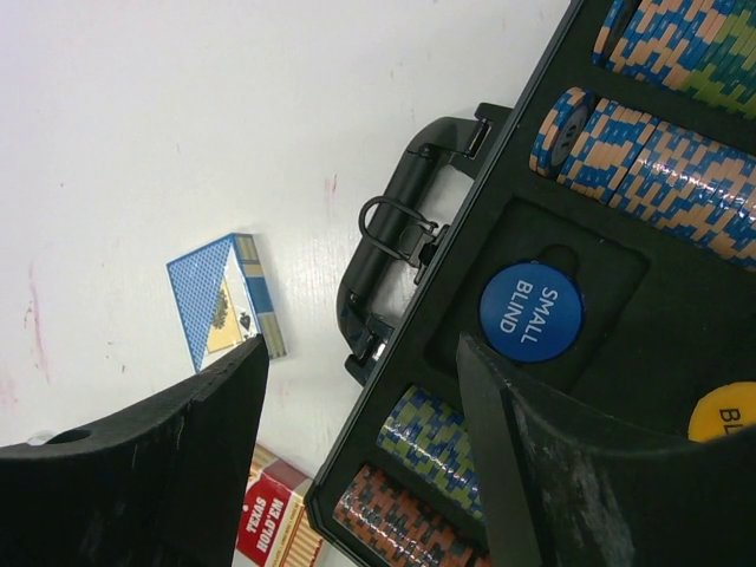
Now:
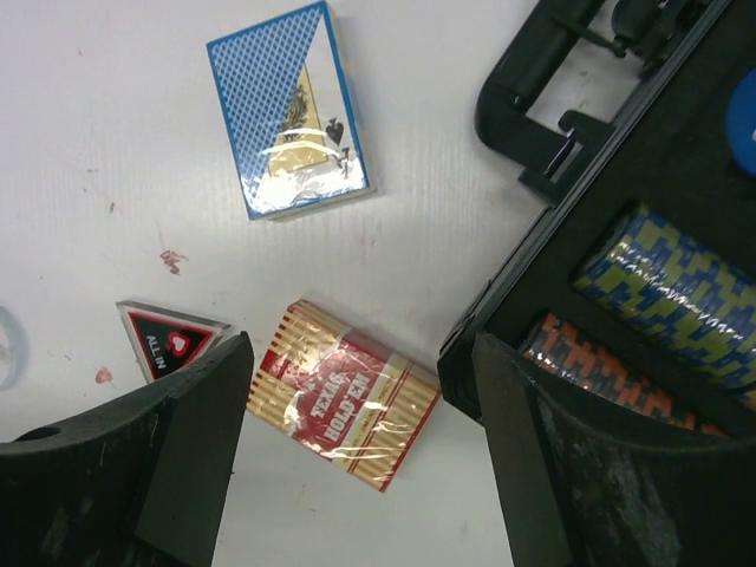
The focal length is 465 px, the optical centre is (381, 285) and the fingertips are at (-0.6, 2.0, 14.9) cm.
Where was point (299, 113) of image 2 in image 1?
[223, 309]
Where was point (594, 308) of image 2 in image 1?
[396, 461]
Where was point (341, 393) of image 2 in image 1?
[265, 514]
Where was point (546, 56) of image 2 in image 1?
[367, 268]
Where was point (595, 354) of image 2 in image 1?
[394, 499]
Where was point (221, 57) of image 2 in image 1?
[175, 272]
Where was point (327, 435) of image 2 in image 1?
[259, 547]
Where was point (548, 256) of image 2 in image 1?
[362, 423]
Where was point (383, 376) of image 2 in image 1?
[292, 501]
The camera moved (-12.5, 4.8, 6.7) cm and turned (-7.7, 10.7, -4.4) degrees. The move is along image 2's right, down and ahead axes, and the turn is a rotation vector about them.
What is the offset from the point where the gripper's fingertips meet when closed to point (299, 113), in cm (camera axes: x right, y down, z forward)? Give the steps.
Same point in image 1: (223, 309)
Lens distortion: small
With the camera's turn undone = (223, 309) rotated by (7.7, -10.7, 4.4) degrees = (118, 229)
Shift in x = 118 - 299 = -181 px
Pixels from centre = 118 - 381 = -263 px
Depth = (focal length · move right - pixels from centre · move ahead) / shift = (465 · (-12.5) - (-263) · 6.7) / (-181) = (-5812.5 - (-1762.1)) / (-181) = -4050.4 / (-181) = 22.4 cm
Right of the camera = (x - centre x) · depth / focal length = (299 - 381) · 22.4 / 465 = -4.0 cm
Down from the camera = (y - centre y) · depth / focal length = (113 - 285) · 22.4 / 465 = -8.3 cm
From the fingertips = (right, down, depth) - fingertips = (-4.0, -8.3, 22.4) - (-0.6, 2.0, 14.9) = (-3.4, -10.3, 7.5) cm
Between the fingers? no
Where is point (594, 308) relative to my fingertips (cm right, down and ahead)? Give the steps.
Same point in image 1: (396, 461)
Lens distortion: small
With the camera's turn undone = (396, 461) rotated by (7.7, -10.7, 4.4) degrees = (299, 392)
Shift in x = 299 - 594 = -295 px
Pixels from centre = 299 - 381 = -82 px
Depth = (focal length · move right - pixels from centre · move ahead) / shift = (465 · (-12.5) - (-82) · 6.7) / (-295) = (-5812.5 - (-549.4)) / (-295) = -5263.1 / (-295) = 17.8 cm
Right of the camera = (x - centre x) · depth / focal length = (594 - 381) · 17.8 / 465 = 8.2 cm
Down from the camera = (y - centre y) · depth / focal length = (308 - 285) · 17.8 / 465 = 0.9 cm
From the fingertips = (right, down, depth) - fingertips = (8.2, 0.9, 17.8) - (-0.6, 2.0, 14.9) = (8.8, -1.1, 2.9) cm
Between the fingers? no
